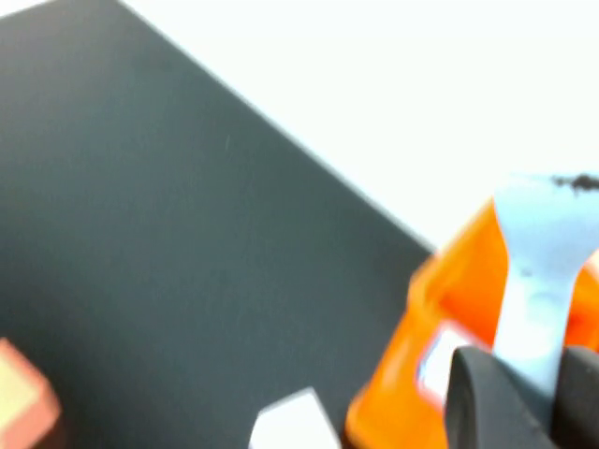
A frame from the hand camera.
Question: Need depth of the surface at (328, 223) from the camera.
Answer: About 15.6 inches.

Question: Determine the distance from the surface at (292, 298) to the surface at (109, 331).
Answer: Best guess: 4.3 inches.

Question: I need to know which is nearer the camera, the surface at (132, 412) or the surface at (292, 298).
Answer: The surface at (132, 412), by the look of it.

